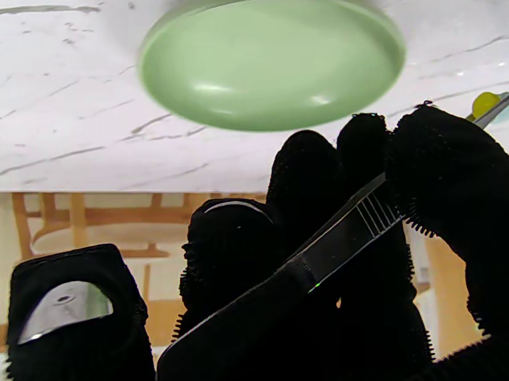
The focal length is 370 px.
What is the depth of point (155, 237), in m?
0.43
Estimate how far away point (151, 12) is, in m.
0.13
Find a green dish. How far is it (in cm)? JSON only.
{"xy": [271, 55], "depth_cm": 14.7}
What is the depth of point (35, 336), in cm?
6.9
